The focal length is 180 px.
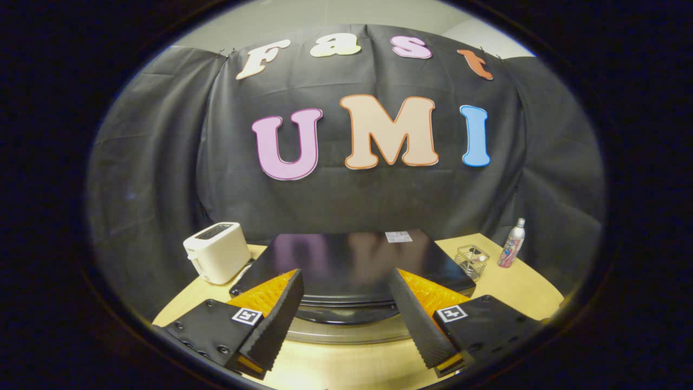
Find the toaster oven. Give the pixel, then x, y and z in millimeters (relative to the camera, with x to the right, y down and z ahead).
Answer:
[352,260], at (2, 108, 275)

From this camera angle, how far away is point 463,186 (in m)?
0.659

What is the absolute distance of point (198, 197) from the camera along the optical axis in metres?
0.700

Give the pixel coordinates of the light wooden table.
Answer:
[519, 287]

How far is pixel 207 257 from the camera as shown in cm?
35.1

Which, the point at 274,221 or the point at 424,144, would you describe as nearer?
the point at 424,144

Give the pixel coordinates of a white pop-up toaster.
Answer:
(216, 252)

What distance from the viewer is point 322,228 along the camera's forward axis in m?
0.720

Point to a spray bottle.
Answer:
(512, 244)

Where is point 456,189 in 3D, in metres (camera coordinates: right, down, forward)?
(0.448, -0.060, 0.664)

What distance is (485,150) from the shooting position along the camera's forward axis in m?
0.604

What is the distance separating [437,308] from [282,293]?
9.6 cm

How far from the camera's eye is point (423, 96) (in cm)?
54.9

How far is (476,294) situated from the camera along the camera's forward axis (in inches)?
13.25

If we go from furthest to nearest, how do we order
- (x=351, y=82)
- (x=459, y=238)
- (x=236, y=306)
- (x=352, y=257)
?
(x=459, y=238)
(x=351, y=82)
(x=352, y=257)
(x=236, y=306)

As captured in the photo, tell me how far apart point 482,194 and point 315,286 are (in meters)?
0.823

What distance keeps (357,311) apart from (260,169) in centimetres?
70.0

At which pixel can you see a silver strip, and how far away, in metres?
(347,331), 0.262 metres

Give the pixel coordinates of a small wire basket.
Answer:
(470, 261)

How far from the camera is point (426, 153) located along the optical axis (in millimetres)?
613

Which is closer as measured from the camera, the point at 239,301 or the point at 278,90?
the point at 239,301

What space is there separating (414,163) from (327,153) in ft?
1.085

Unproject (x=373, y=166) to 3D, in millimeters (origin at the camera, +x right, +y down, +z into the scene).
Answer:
(83, -150, 637)
